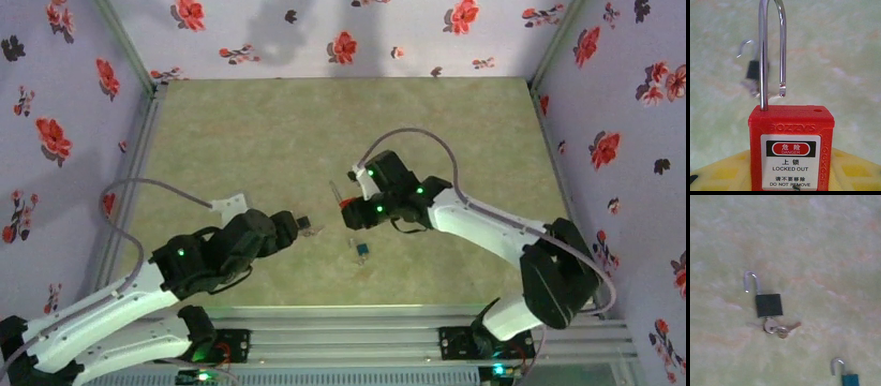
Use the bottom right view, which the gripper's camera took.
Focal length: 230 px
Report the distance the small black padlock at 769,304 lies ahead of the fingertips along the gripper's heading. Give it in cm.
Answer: 17.7 cm.
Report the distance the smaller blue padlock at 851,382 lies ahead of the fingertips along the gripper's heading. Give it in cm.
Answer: 15.8 cm.
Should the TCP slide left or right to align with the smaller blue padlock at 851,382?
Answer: Right.
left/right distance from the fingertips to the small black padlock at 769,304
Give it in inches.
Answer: Left: 0.4 in.
